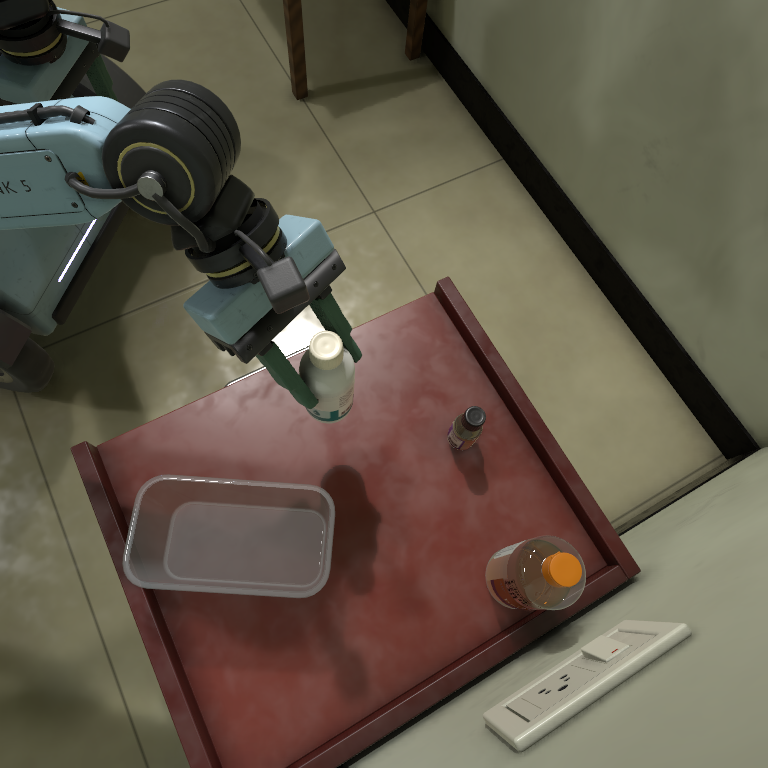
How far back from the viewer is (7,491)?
1.02 meters

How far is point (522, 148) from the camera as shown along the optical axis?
1.27 meters

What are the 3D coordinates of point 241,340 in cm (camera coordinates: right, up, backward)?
(-10.2, 3.1, -41.4)

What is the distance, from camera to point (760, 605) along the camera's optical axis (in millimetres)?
369

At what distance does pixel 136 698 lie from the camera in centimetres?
92.0

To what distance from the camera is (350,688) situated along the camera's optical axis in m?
0.57

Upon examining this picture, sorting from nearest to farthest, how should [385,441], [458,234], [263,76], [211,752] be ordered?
[211,752]
[385,441]
[458,234]
[263,76]

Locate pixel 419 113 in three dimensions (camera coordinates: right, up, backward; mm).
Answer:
(85, 649, -1388)

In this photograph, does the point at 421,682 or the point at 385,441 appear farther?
the point at 385,441

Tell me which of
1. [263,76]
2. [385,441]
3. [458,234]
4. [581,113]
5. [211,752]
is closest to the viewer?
[211,752]

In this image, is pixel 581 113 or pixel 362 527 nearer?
pixel 362 527

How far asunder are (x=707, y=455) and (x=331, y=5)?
4.616 ft

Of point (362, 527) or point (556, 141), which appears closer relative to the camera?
point (362, 527)

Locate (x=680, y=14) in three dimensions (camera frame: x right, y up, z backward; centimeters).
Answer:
(42.3, 52.7, -82.5)

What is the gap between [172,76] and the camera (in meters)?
1.38

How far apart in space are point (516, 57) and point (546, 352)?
1.972ft

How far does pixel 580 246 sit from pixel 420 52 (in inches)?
25.77

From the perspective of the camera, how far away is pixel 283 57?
1.42m

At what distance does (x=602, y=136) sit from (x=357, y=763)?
3.441 feet

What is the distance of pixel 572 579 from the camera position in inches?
18.60

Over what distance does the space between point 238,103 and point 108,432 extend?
824 mm

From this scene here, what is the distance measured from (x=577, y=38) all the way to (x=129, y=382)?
102.4 centimetres

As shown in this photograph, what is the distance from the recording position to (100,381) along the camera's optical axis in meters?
1.10
